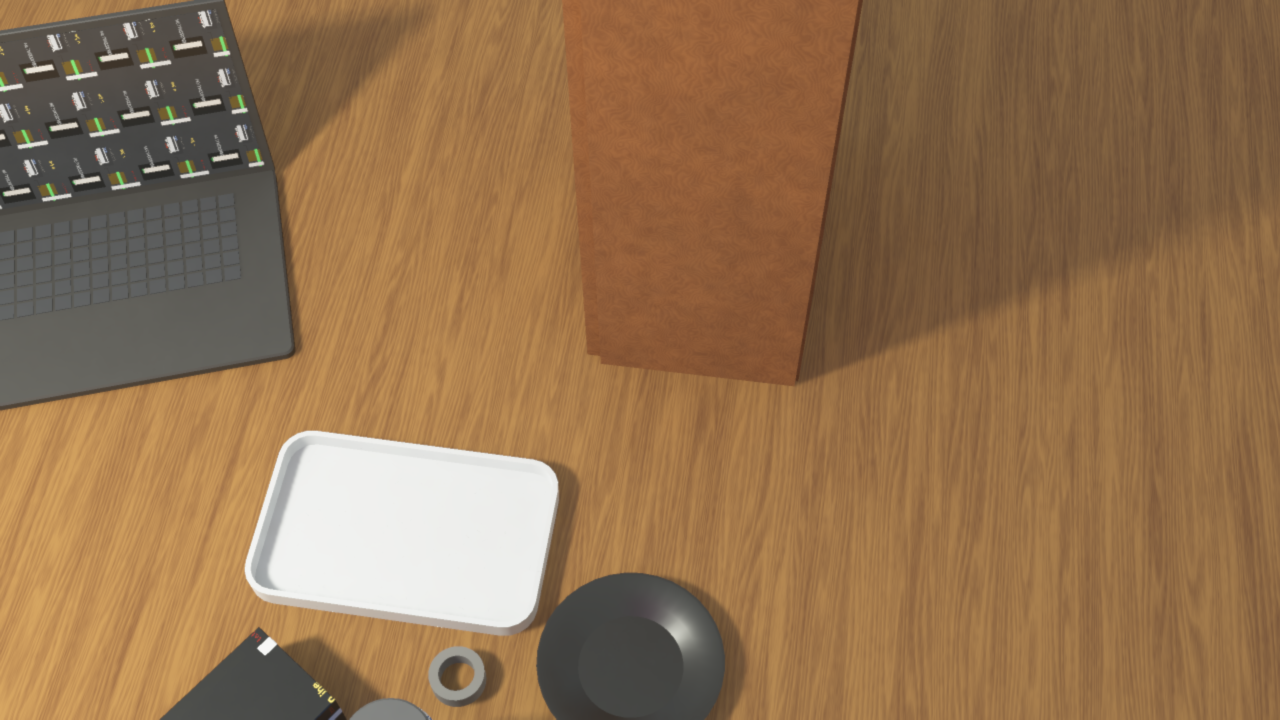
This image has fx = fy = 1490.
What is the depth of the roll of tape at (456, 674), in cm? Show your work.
Physical span ≈ 5.2 cm
Edge pixels: (448, 648), (466, 704)
Span in pixels = √((466 − 448)² + (704 − 648)²) = 59 px
Distance from the camera = focal length × physical span ÷ span in pixels = 1490 × 5.2 ÷ 59 = 131.3 cm
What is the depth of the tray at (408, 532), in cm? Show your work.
Physical span ≈ 27.4 cm
Edge pixels: (261, 511), (548, 552)
Span in pixels = √((548 − 261)² + (552 − 511)²) = 290 px
Distance from the camera = focal length × physical span ÷ span in pixels = 1490 × 27.4 ÷ 290 = 140.8 cm
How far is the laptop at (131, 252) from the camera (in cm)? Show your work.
Physical span ≈ 35.6 cm
Edge pixels: (95, 16), (152, 382)
Span in pixels = √((152 − 95)² + (382 − 16)²) = 370 px
Distance from the camera = focal length × physical span ÷ span in pixels = 1490 × 35.6 ÷ 370 = 143.4 cm
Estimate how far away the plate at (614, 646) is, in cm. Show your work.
Physical span ≈ 16.3 cm
Edge pixels: (538, 646), (722, 646)
Span in pixels = 722 − 538 = 184 px
Distance from the camera = focal length × physical span ÷ span in pixels = 1490 × 16.3 ÷ 184 = 132.0 cm
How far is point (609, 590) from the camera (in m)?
1.348
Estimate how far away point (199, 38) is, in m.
1.464
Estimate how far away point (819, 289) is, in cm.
153.1
